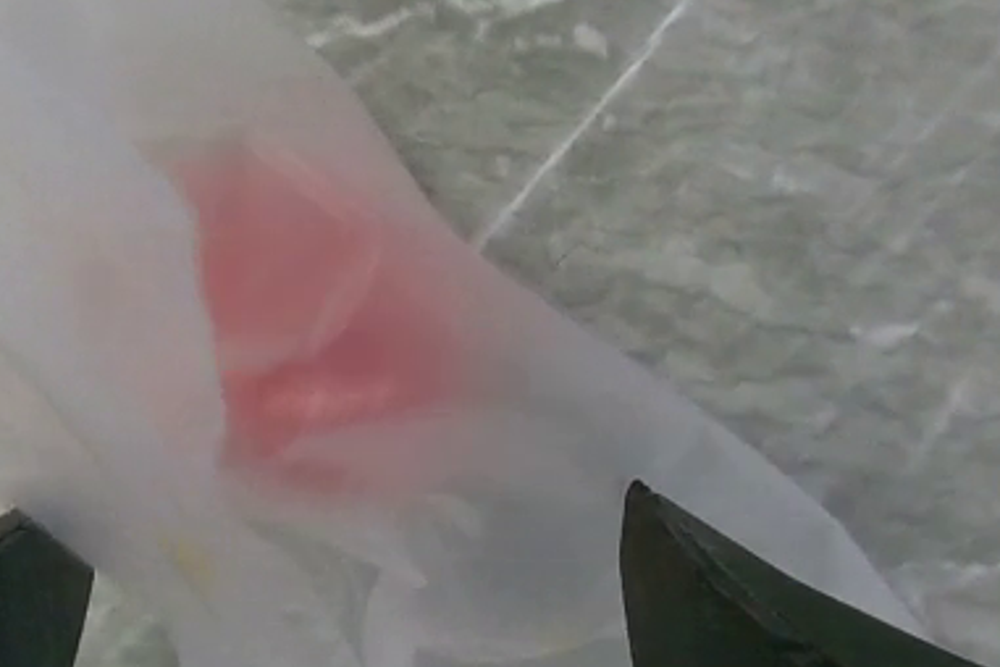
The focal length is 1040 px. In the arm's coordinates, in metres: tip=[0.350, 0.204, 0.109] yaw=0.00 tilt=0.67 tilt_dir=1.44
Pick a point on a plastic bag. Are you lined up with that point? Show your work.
Plastic bag: at (153, 298)
Where the gripper would land if it went straight down: (328, 383)
Offset right in the picture ≈ -0.039 m
Offset up in the picture ≈ 0.021 m
Picture right, in the arm's axes = (cos(yaw), sin(yaw)) = (cos(0.00), sin(0.00)) = (1.000, 0.000)
Picture up, in the arm's axes = (-sin(yaw), cos(yaw)) = (0.000, 1.000)
Move = offset right × picture right + offset up × picture up = -0.039 × (1.000, 0.000) + 0.021 × (0.000, 1.000) = (-0.039, 0.021) m
Goal = tip + move = (0.350, 0.204) + (-0.039, 0.021) = (0.311, 0.225) m
Distance to move = √((-0.039)² + 0.021²) = 0.044 m
Lined up (within 0.02 m)? 0.044 ≥ 0.02, so no
